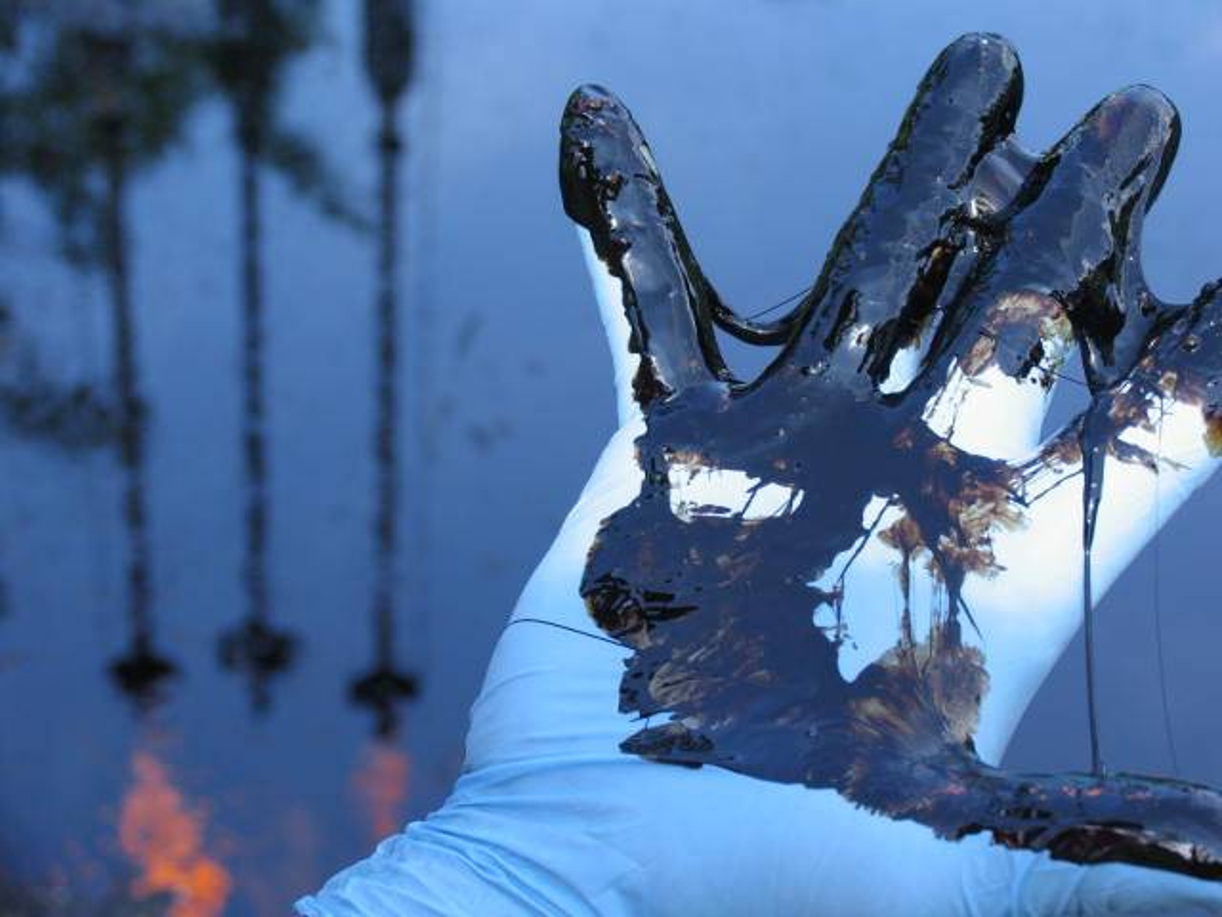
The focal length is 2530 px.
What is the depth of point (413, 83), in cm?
71.4
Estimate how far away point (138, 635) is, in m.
0.574
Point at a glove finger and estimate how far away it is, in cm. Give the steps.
Position in the image: (636, 251)
Edges: (583, 86), (682, 388)
Size in pixels = √((682 − 583)² + (388 − 86)²) = 318 px
Actual size ≈ 5.8 cm
Distance from the camera = focal length × actual size ÷ size in pixels = 2530 × 5.8 ÷ 318 = 46.1 cm
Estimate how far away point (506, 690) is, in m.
0.427
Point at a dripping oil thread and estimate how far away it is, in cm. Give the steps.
Position in the image: (1158, 598)
Edges: (1161, 400), (1173, 770)
Size in pixels = √((1173 − 1161)² + (770 − 400)²) = 370 px
Actual size ≈ 7.9 cm
Distance from the camera = focal length × actual size ÷ size in pixels = 2530 × 7.9 ÷ 370 = 54.0 cm
